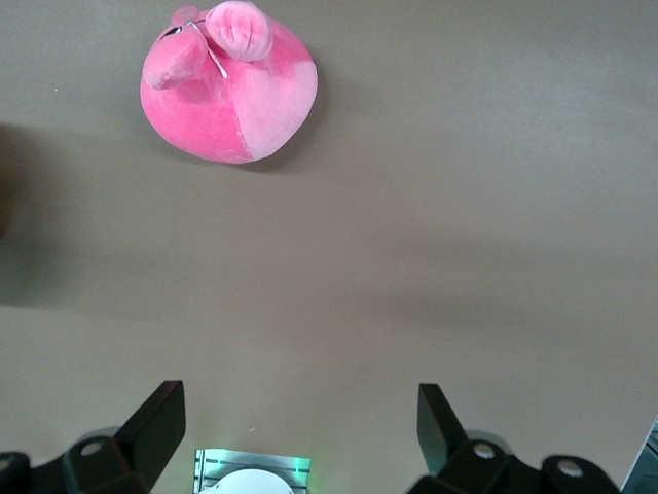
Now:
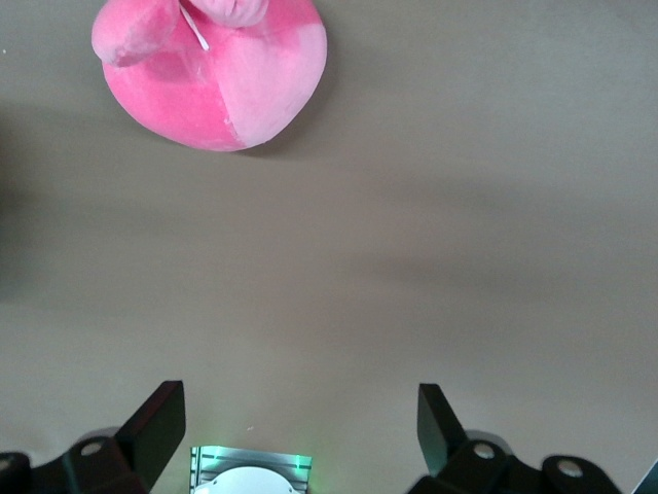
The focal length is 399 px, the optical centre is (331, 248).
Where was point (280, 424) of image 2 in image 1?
[280, 424]
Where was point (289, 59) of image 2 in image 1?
[288, 86]
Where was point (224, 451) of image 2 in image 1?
[227, 454]
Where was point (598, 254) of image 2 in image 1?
[558, 253]
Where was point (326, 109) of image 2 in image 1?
[318, 131]
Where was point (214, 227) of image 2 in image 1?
[222, 235]
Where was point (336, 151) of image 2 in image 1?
[327, 166]
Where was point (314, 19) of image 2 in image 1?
[306, 57]
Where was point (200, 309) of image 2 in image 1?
[208, 310]
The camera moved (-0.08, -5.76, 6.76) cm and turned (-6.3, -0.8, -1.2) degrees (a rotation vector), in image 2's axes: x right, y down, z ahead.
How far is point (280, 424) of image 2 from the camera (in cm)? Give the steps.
Match in image 1: (280, 424)
Lens distortion: small
Corrected for the turn = (280, 424) rotated by (6.3, 0.8, 1.2) degrees = (285, 373)
Parallax in y = 373 − 424 = -51 px
Pixels from centre = 373 − 248 = 125 px
Depth = (focal length × move down − pixels from centre × move ahead) ÷ parallax = (399 × (-5.76) − 125 × 6.76) ÷ (-51) = (-2298.24 − 845) ÷ (-51) = -3143.24 ÷ (-51) = 61.6 cm
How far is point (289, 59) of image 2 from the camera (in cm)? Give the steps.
Match in image 1: (288, 86)
Lens distortion: small
Corrected for the turn = (288, 86) rotated by (6.3, 0.8, 1.2) degrees = (296, 32)
Parallax in y = 32 − 59 = -27 px
Pixels from centre = 32 − 248 = -216 px
Depth = (focal length × move down − pixels from centre × move ahead) ÷ parallax = (399 × (-5.76) − (-216) × 6.76) ÷ (-27) = (-2298.24 − (-1460.16)) ÷ (-27) = -838.08 ÷ (-27) = 31.0 cm
